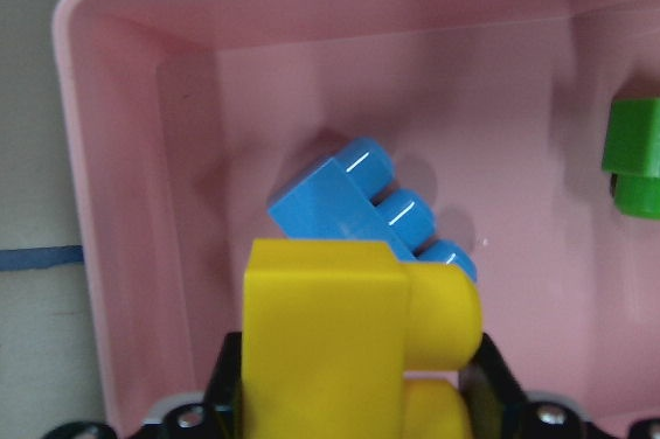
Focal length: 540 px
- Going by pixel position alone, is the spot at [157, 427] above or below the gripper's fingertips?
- Below.
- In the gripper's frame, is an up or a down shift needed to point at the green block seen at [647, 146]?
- Up.
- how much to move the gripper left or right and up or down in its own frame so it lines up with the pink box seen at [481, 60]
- Right: 7.0 cm, then up: 9.5 cm.
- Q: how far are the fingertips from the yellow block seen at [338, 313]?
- 4.7 cm.
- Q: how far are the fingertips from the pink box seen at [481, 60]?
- 17.8 cm.
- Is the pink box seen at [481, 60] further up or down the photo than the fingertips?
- Up.
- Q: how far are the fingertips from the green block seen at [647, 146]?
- 18.9 cm.
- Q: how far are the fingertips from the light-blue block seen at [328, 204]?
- 9.1 cm.
